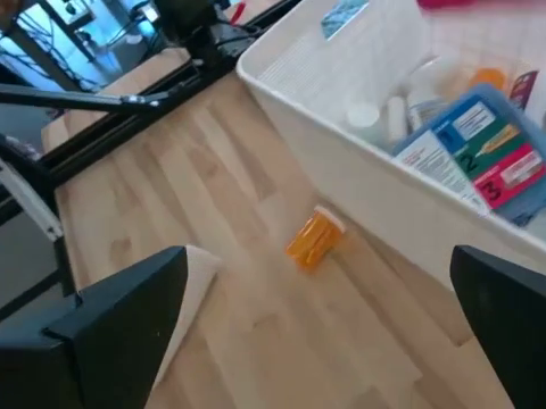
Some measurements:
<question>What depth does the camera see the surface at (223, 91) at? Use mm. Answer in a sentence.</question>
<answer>The surface at (223, 91) lies at roughly 656 mm from the camera.</answer>
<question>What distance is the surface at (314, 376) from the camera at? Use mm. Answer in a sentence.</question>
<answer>In this image, the depth of the surface at (314, 376) is roughly 378 mm.</answer>
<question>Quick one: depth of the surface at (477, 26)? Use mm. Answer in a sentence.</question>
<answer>In this image, the depth of the surface at (477, 26) is roughly 413 mm.</answer>
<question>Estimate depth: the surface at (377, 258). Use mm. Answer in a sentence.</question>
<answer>The camera is separated from the surface at (377, 258) by 418 mm.</answer>
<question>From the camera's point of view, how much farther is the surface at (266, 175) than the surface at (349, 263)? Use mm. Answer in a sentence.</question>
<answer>Taking the surface at (349, 263) as the reference, the surface at (266, 175) is farther away by 104 mm.</answer>
